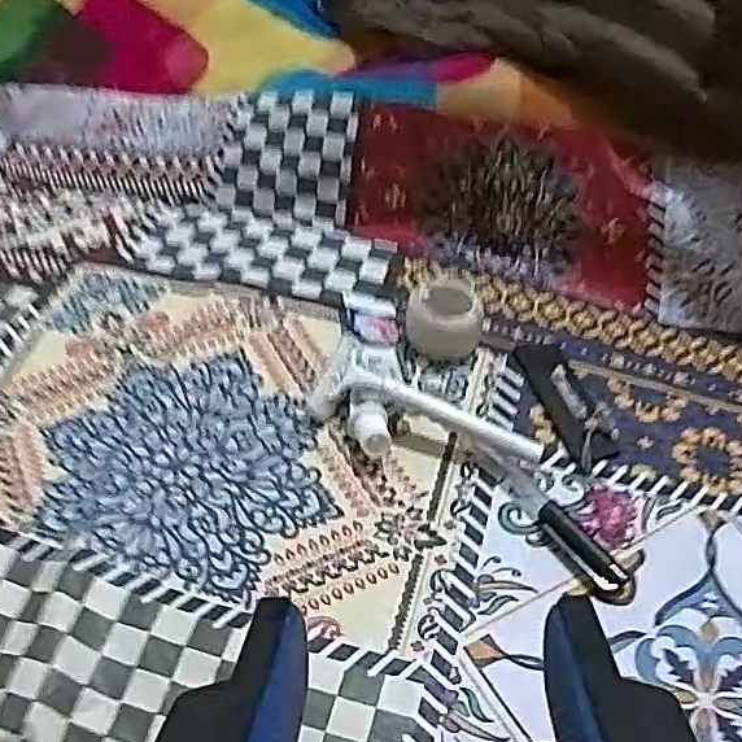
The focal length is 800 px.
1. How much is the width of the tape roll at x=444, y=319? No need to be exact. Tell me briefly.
Probably around 37 millimeters.
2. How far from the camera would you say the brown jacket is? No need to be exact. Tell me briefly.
Roughly 408 millimeters.
